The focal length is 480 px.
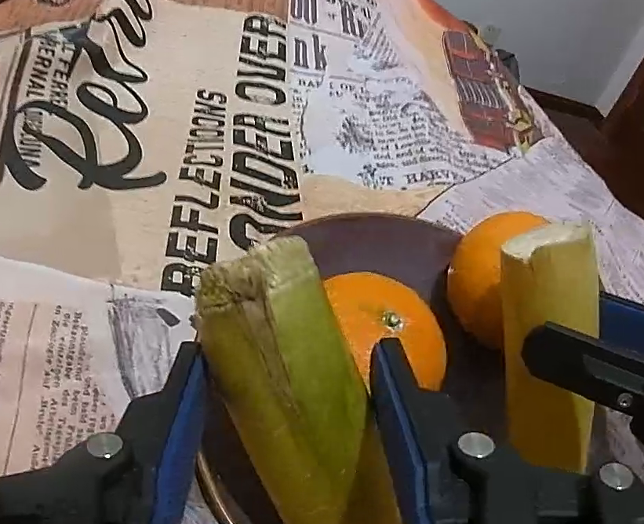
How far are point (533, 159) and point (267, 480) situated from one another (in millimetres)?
373

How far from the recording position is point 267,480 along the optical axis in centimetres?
11.7

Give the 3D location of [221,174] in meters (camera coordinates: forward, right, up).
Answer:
(0.263, -0.056, 0.049)

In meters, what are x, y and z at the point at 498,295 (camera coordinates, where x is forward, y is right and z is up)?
(0.199, 0.076, -0.015)

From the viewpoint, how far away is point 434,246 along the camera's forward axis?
9.63 inches

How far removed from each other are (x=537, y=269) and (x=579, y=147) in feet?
7.08

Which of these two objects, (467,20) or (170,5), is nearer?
(170,5)

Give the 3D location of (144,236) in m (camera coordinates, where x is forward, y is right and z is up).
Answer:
(0.209, -0.080, 0.011)

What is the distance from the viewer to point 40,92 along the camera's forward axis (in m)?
0.27

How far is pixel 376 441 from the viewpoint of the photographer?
0.378 feet

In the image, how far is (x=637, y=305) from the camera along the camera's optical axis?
0.15 meters

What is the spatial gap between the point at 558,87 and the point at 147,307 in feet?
7.49

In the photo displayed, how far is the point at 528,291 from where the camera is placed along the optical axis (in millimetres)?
148

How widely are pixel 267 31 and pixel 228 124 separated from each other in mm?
144

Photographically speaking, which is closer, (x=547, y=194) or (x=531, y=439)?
(x=531, y=439)

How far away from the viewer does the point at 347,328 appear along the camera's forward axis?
16.1cm

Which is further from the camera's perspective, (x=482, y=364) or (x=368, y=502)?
(x=482, y=364)

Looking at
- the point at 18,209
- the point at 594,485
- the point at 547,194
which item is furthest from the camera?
the point at 547,194

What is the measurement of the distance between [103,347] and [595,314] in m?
0.18

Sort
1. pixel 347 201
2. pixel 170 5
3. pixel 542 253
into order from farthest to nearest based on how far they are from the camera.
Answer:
1. pixel 170 5
2. pixel 347 201
3. pixel 542 253

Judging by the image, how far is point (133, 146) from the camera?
271 mm

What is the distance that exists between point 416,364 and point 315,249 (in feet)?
0.26

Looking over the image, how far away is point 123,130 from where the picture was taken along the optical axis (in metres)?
0.28
